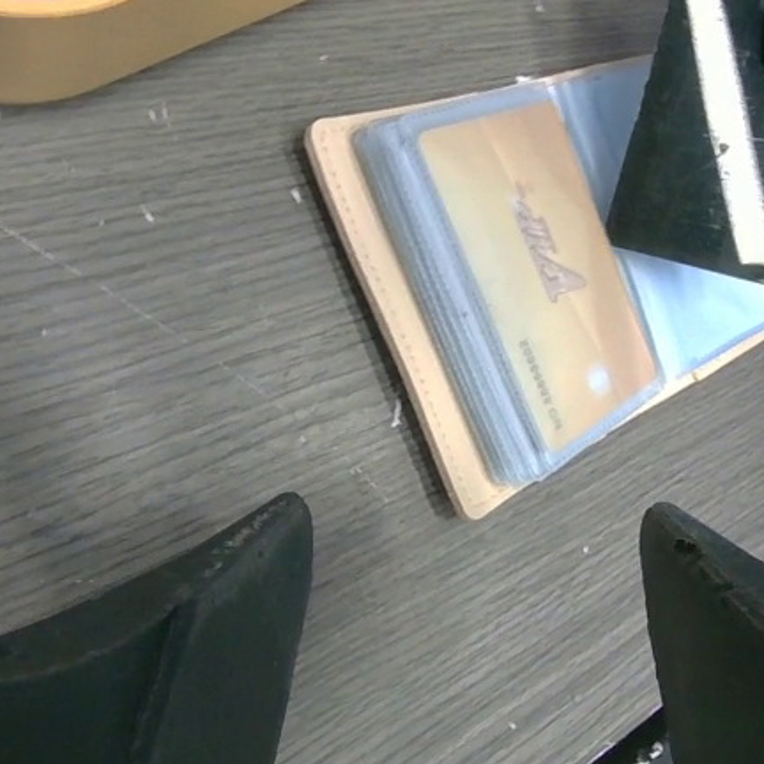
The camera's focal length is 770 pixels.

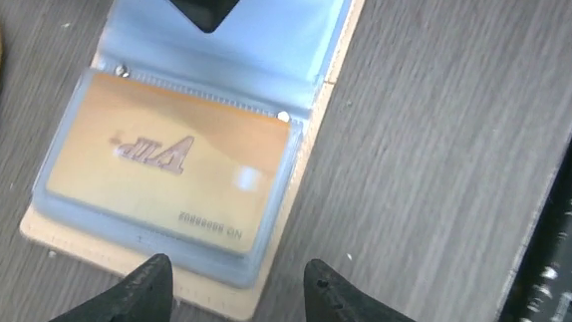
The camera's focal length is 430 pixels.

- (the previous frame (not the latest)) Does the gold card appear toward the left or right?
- Right
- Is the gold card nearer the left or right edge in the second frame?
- Left
